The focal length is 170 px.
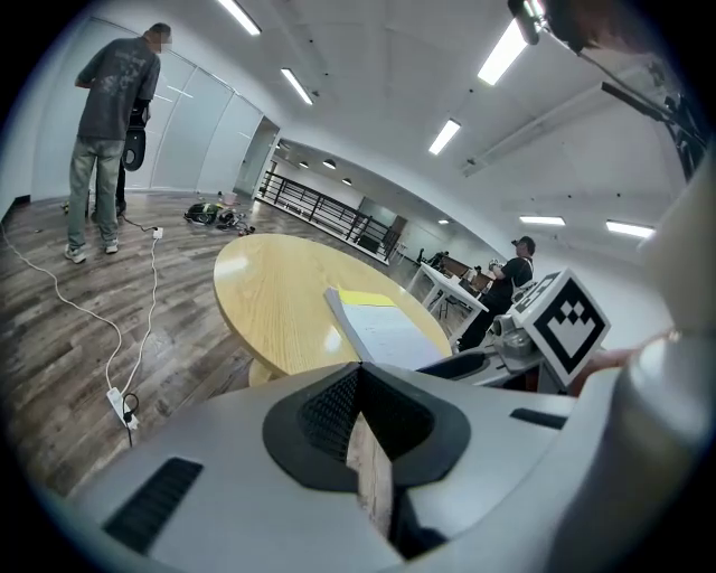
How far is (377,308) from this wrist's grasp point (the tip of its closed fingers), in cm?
23.1

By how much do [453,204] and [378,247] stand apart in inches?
92.63

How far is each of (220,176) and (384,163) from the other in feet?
12.435

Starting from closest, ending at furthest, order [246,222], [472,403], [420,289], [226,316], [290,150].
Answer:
[472,403] < [226,316] < [246,222] < [420,289] < [290,150]

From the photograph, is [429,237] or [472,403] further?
[429,237]

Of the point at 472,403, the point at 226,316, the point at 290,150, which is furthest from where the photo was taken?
the point at 290,150

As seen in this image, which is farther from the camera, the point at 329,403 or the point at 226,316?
the point at 226,316

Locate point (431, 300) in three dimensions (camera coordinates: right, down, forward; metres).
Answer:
(0.667, 0.154, 1.459)

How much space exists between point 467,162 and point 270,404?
15.986 ft

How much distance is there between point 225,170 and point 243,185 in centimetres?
108.9

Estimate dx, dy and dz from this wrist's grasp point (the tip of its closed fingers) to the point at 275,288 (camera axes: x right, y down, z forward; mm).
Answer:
(-139, -46, 146)

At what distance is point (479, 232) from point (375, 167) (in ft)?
10.646

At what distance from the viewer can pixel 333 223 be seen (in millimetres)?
4566

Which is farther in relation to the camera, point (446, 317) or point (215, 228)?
point (446, 317)

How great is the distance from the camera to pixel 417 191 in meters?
3.820

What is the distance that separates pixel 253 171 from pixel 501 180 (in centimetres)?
629.5

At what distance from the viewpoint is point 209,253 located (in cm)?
126.6

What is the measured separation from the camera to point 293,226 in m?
3.510

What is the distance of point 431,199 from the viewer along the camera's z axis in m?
3.839

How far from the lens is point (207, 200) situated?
2323 mm

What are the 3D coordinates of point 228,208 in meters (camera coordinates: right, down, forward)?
(-2.358, -1.372, 2.513)

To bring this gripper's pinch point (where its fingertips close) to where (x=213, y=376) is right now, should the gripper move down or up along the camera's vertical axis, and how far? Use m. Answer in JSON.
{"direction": "down", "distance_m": 0.372}

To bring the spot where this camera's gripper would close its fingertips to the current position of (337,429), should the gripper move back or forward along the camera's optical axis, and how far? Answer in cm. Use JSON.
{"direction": "back", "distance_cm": 3.3}

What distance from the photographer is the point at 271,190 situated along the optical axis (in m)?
4.321

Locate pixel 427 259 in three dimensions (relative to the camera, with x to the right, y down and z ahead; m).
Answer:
(2.258, -0.787, 5.183)

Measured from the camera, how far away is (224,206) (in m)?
2.543

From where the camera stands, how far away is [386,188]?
4.625 m
